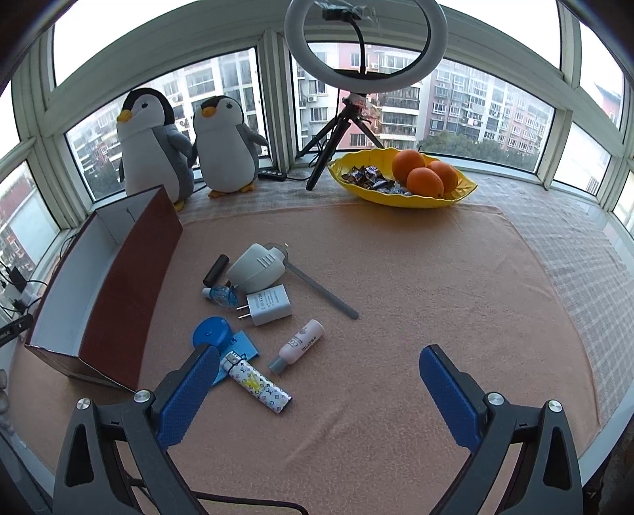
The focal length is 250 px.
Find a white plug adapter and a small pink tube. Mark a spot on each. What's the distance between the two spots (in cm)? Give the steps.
White plug adapter: at (269, 304), depth ≈ 27.3 cm
Small pink tube: at (311, 331), depth ≈ 25.3 cm
Difference in the image plane ≈ 5.5 cm
Depth difference = 27.3 - 25.3 = 2.0 cm
Total distance = √(difference in the image plane² + depth difference²) = √(5.5² + 2.0²) = 5.9 cm
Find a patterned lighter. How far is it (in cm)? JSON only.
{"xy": [269, 394], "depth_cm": 21.6}
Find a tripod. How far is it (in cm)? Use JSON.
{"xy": [351, 113], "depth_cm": 41.1}
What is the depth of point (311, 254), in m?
0.353
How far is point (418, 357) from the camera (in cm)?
24.5
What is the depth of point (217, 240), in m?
0.386
